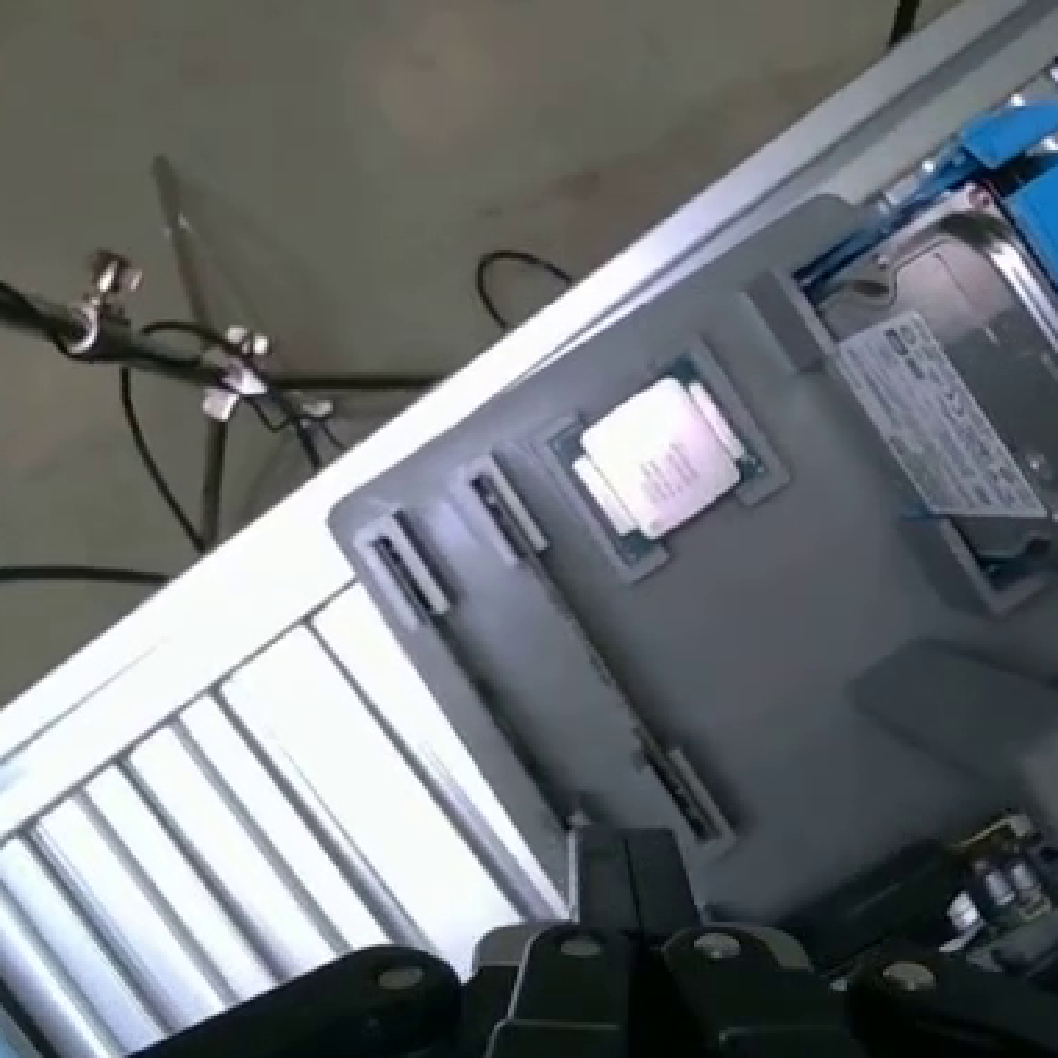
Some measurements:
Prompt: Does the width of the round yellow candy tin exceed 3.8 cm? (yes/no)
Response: This photo doesn't show any round yellow candy tin.

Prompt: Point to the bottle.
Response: I can't find the bottle in this picture.

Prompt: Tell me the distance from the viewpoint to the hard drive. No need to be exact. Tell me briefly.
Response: Approximately 25 cm.

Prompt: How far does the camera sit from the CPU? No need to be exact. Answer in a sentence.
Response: The camera is 35 cm from the CPU.

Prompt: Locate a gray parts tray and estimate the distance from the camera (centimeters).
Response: column 845, row 578, 37 cm

